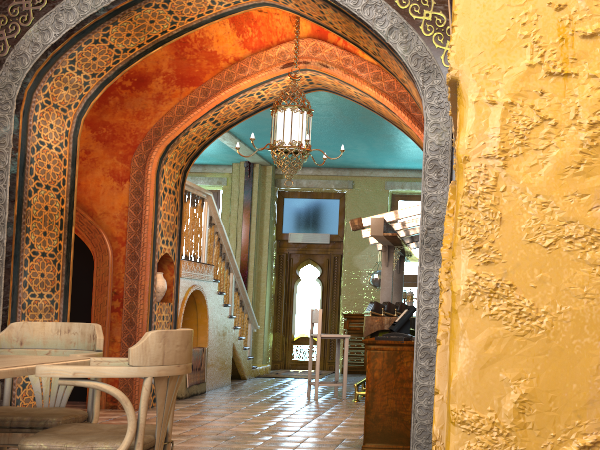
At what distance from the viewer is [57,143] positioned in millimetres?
8906

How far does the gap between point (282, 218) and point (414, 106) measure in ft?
28.3

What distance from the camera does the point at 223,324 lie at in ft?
47.4

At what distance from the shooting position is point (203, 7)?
8.81 meters

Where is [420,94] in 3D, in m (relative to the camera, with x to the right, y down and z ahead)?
(1.05, -1.15, 7.56)

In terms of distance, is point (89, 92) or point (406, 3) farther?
point (89, 92)

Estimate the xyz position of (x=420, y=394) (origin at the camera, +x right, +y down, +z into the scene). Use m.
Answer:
(1.05, 1.45, 7.17)

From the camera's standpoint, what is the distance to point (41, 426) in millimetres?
4842

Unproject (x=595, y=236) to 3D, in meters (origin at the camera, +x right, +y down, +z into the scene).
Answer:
(0.57, 0.02, 1.57)

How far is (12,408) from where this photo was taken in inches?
208

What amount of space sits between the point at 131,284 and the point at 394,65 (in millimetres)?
4809

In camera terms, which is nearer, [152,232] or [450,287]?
[450,287]

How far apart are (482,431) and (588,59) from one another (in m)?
0.75

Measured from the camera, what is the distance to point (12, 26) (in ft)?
27.4

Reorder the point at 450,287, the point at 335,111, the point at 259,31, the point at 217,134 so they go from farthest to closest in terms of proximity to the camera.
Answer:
the point at 335,111, the point at 217,134, the point at 259,31, the point at 450,287

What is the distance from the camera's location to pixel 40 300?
8.60 metres

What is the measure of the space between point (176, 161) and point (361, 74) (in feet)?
9.13

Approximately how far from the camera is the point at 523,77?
1.64 metres

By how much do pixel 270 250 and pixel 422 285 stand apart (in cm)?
1174

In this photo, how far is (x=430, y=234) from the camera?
7319mm

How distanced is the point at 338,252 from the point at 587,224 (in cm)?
1730

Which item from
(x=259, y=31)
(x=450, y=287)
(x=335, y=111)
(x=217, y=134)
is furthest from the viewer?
(x=335, y=111)
